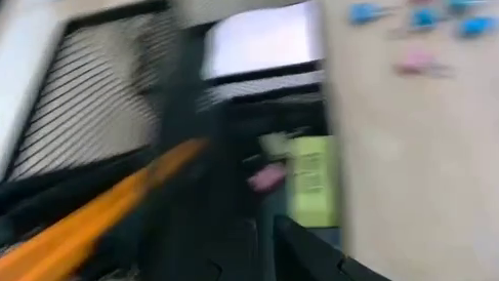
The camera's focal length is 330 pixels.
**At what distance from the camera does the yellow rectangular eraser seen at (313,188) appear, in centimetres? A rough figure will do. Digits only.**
18

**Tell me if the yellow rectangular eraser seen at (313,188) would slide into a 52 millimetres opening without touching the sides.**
Yes

